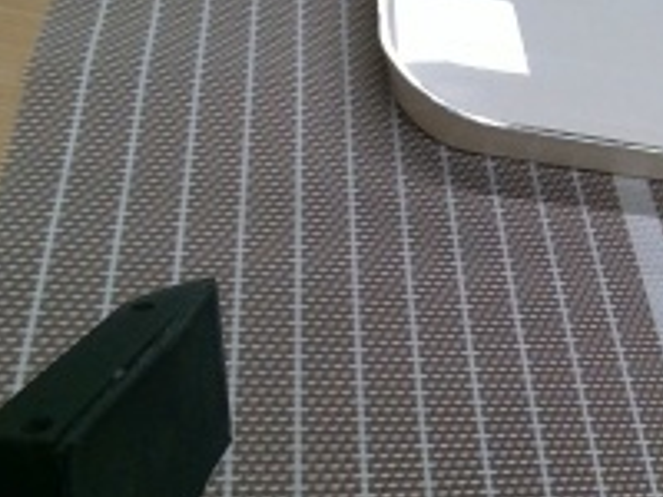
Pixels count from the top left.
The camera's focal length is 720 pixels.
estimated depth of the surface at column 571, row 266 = 175 millimetres
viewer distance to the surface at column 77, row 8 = 200 millimetres
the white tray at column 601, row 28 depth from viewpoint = 235 millimetres
